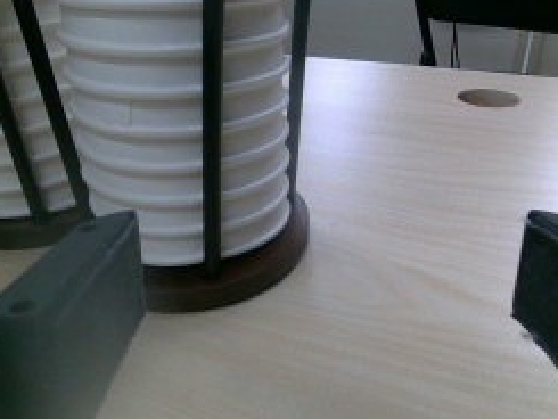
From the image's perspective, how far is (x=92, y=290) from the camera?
0.253ft

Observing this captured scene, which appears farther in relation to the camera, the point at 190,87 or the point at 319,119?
the point at 319,119

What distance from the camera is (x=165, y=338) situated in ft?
0.611

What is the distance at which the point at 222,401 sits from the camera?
16.1 cm

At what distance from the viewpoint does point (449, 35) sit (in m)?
1.417

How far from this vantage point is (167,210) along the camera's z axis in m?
0.186

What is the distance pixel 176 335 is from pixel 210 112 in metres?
0.085

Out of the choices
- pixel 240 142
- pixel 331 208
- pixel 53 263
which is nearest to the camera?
pixel 53 263

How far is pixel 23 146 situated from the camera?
0.738 ft

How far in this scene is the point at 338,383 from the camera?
16.5 centimetres

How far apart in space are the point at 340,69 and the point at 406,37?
1114 millimetres

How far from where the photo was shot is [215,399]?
162 millimetres

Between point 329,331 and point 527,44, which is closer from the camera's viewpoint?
point 329,331

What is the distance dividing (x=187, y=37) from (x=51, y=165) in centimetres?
11.7

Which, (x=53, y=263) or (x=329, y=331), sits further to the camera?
(x=329, y=331)

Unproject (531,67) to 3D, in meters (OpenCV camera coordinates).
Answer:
(0.715, -0.403, 1.382)

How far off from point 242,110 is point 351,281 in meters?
0.086

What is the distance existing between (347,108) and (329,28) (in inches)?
51.85

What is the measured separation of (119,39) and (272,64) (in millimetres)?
54

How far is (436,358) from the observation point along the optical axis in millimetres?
171

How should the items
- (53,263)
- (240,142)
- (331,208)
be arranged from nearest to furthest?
1. (53,263)
2. (240,142)
3. (331,208)

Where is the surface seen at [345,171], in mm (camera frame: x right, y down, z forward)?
(40, -23, 299)

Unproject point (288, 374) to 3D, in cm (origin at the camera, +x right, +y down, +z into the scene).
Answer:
(0.3, 5.6, 16.9)
